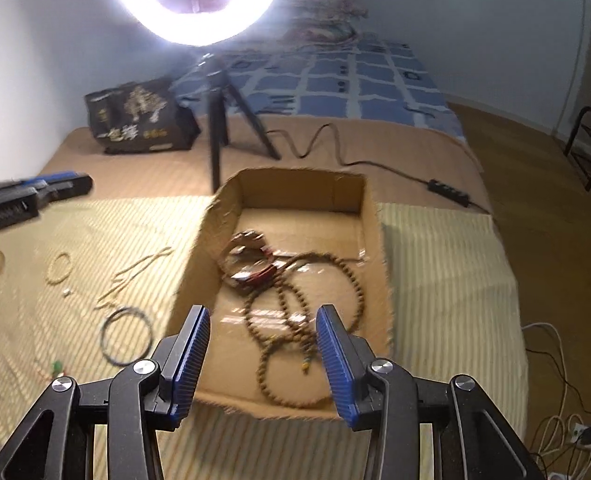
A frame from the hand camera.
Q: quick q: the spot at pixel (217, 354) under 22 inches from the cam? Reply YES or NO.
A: YES.
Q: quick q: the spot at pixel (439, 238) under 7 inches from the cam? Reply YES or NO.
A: NO.
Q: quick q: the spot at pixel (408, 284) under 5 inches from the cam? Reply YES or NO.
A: NO.
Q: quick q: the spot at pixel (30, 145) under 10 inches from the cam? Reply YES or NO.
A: NO.
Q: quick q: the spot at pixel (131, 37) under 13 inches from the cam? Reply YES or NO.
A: NO.
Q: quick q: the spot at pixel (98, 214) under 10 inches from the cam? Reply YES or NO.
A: NO.
